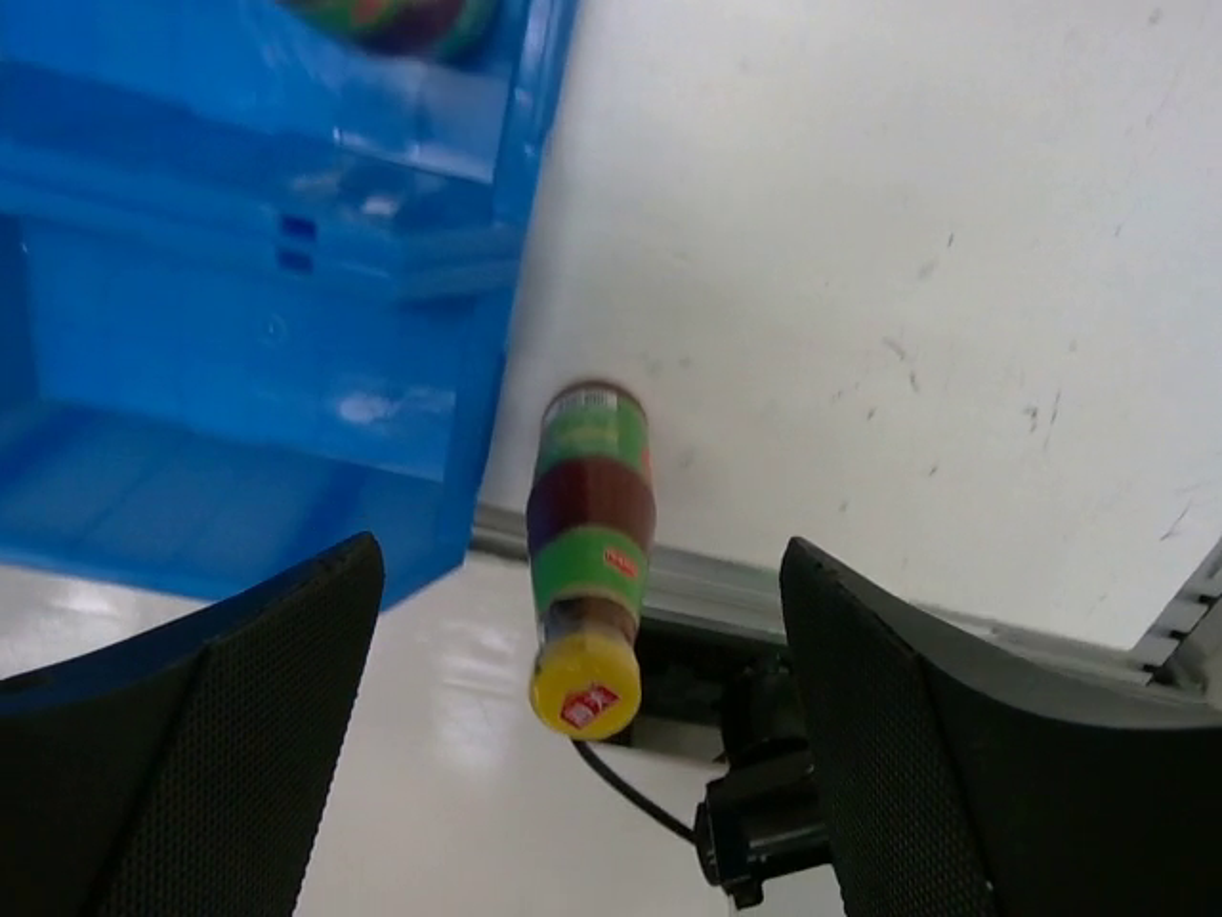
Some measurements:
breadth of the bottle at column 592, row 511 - 4.1 centimetres
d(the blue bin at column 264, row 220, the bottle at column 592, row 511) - 14.2 centimetres
